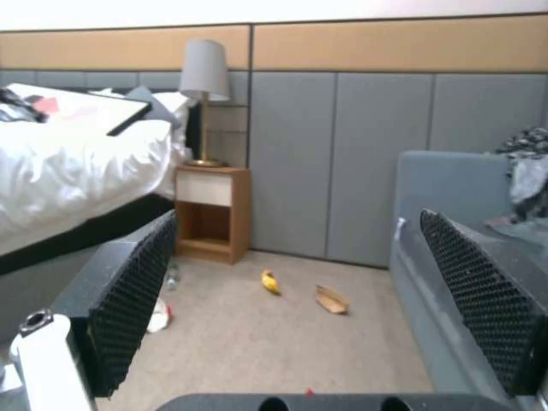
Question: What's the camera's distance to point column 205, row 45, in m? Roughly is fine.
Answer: Maybe 1.56 m.

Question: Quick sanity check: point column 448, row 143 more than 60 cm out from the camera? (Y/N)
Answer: Y

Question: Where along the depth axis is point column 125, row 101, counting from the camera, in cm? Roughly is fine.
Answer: Close to 148 cm.

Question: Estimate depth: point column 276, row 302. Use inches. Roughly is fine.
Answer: Close to 48 in.

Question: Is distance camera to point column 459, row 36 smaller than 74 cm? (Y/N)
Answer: N

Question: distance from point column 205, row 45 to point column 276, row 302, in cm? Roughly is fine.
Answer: Around 113 cm.

